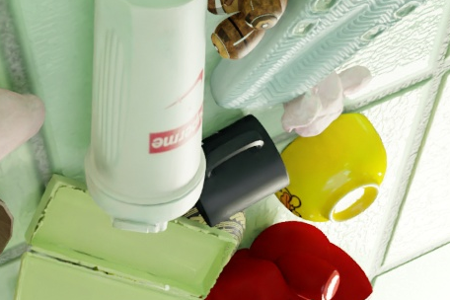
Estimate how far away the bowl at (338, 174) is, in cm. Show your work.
Edge pixels: (281, 156), (386, 156)
True size ≈ 10.4 cm
Apparent size = 386 - 281 = 105 px
Focal length ≈ 910 px
Distance from the camera = focal length × true size / apparent size = 910 × 10.4 / 105 = 90.1 cm
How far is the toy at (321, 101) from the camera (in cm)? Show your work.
Edge pixels: (284, 130), (370, 73)
True size ≈ 9.0 cm
Apparent size = √((370 - 284)² + (130 - 73)²) = 103 px
Distance from the camera = focal length × true size / apparent size = 910 × 9.0 / 103 = 79.5 cm
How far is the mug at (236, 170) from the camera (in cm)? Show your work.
Edge pixels: (195, 206), (281, 157)
True size ≈ 8.5 cm
Apparent size = √((281 - 195)² + (206 - 157)²) = 99 px
Distance from the camera = focal length × true size / apparent size = 910 × 8.5 / 99 = 78.1 cm
